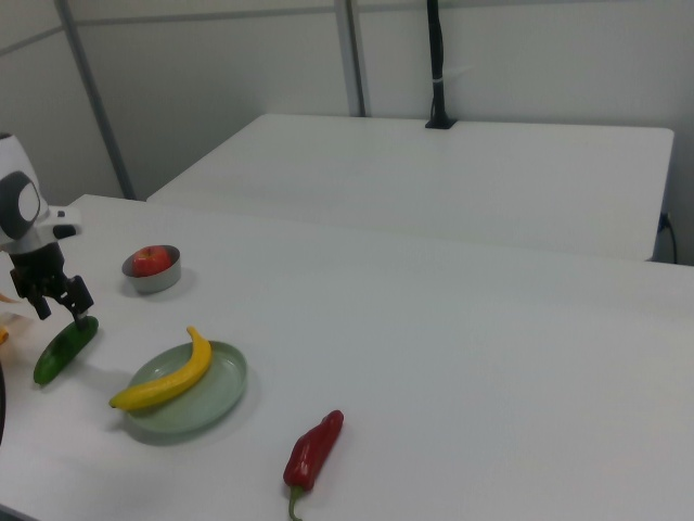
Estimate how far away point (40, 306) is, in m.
1.164
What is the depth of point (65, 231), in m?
1.052
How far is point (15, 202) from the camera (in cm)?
91.9
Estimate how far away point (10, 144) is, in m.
0.967
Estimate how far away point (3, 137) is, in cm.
97.0
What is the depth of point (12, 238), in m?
0.934
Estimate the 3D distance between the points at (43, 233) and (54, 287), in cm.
10.5
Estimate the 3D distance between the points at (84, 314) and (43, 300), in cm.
9.9
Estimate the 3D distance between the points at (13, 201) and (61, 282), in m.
0.213
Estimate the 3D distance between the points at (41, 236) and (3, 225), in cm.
12.5
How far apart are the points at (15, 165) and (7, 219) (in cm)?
10.3
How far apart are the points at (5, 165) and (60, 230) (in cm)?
13.8
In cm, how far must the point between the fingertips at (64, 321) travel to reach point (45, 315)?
4.3
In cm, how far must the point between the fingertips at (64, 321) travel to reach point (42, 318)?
4.4
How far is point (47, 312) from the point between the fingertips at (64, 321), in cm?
4.4
